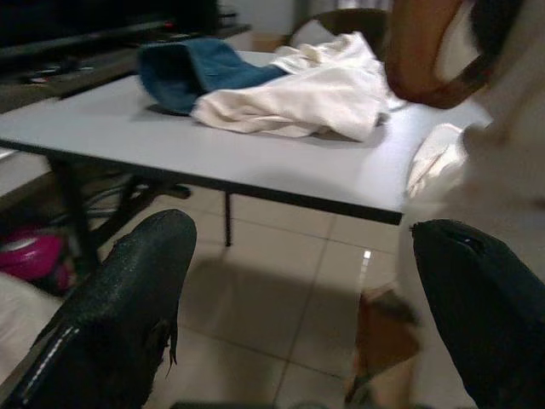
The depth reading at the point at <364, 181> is 37 centimeters.
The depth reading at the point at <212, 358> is 93 centimeters.
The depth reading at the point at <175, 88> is 52 centimeters.
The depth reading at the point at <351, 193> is 35 centimeters.
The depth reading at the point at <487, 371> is 7 centimeters.
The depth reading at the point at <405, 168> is 39 centimeters.
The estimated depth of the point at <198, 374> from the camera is 89 centimeters.
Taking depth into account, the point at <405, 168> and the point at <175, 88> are 35 centimeters apart.
